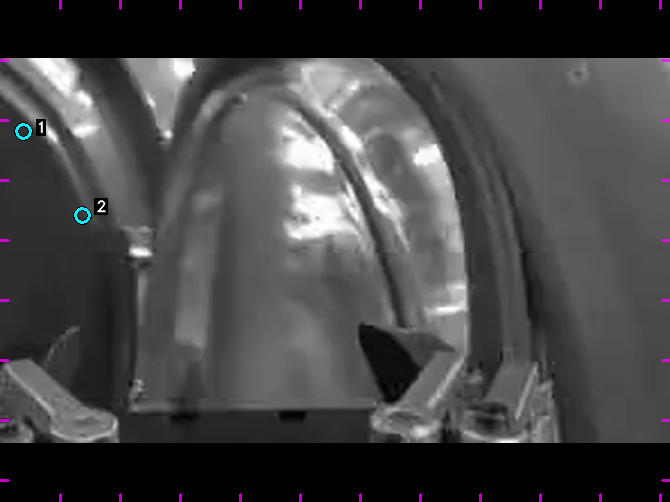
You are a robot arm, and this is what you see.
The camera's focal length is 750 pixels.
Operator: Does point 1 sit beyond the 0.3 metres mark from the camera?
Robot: Yes
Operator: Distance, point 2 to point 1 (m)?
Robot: Roughly 0.081 metres
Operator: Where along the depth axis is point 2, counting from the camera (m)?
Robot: Roughly 0.538 metres
